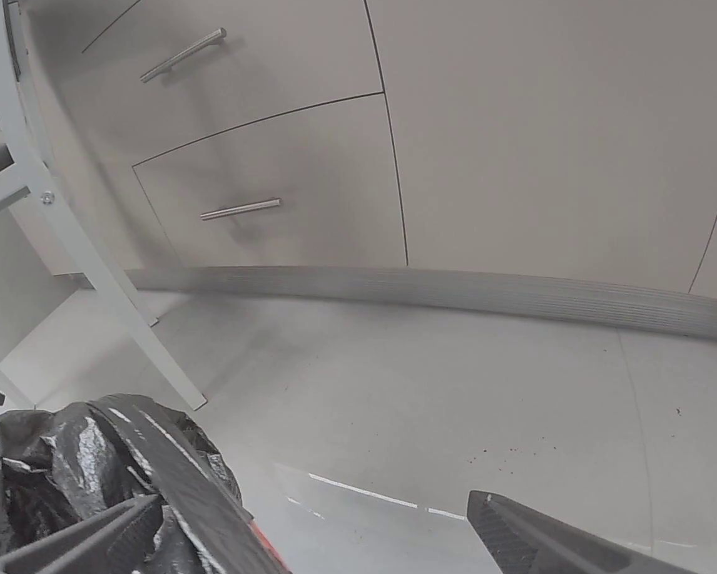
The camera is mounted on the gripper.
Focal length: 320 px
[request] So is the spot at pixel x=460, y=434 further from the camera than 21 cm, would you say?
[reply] Yes
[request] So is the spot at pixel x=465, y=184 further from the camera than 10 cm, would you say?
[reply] Yes
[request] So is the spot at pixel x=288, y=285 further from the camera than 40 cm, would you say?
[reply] Yes
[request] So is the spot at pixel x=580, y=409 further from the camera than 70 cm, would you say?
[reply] No
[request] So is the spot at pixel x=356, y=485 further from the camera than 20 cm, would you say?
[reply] Yes
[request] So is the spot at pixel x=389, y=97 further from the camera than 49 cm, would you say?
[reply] No
